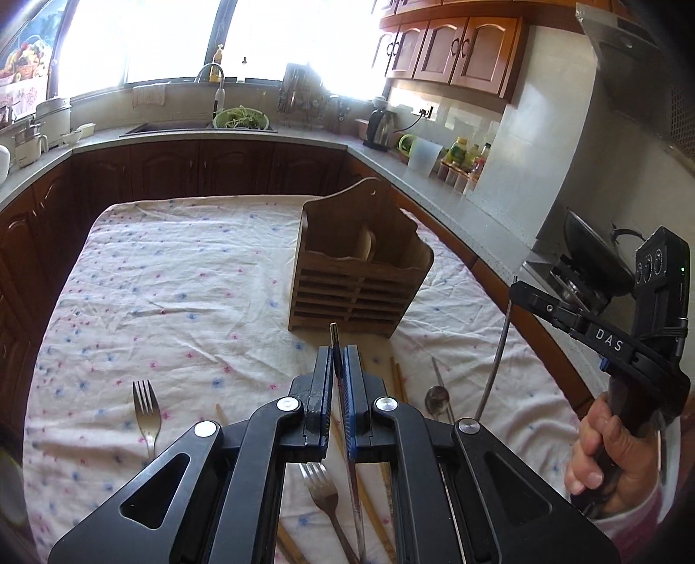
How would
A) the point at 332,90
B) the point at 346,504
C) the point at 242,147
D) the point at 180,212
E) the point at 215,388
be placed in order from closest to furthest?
the point at 346,504
the point at 215,388
the point at 180,212
the point at 242,147
the point at 332,90

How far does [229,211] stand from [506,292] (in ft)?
2.086

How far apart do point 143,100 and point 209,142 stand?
0.774 m

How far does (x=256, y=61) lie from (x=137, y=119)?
86.0 centimetres

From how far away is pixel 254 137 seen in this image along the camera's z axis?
1051mm

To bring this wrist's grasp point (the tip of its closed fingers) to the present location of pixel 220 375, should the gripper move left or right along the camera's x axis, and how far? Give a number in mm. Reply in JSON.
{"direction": "left", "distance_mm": 121}

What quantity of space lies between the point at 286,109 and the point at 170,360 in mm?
1534

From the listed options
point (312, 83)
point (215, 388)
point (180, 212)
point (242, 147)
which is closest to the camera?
point (215, 388)

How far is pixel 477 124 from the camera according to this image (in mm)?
1051

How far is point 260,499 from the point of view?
0.040 m

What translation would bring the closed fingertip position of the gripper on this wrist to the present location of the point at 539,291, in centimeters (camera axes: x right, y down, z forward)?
(15.8, -3.0, 3.2)

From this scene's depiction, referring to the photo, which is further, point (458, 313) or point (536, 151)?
point (536, 151)

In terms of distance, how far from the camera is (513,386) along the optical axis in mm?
329

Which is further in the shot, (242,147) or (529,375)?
(242,147)

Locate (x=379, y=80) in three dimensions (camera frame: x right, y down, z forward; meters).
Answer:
(0.349, -1.572, 1.601)

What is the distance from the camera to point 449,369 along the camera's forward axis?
336 millimetres

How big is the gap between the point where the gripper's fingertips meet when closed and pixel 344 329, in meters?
0.213

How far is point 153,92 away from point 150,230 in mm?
1429

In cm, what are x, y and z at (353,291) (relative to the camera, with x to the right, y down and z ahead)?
(2.1, 0.8, 30.0)

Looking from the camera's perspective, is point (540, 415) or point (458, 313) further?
point (458, 313)

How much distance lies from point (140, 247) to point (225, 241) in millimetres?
159

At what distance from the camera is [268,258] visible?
43.1 centimetres

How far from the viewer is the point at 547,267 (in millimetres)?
605

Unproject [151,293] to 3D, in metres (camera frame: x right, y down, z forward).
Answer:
(-0.253, 0.011, 0.310)

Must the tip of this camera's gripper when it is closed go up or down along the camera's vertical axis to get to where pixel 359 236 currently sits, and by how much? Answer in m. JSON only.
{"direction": "up", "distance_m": 0.092}

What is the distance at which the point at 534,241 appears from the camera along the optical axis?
70.5 cm

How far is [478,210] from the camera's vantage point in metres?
0.870
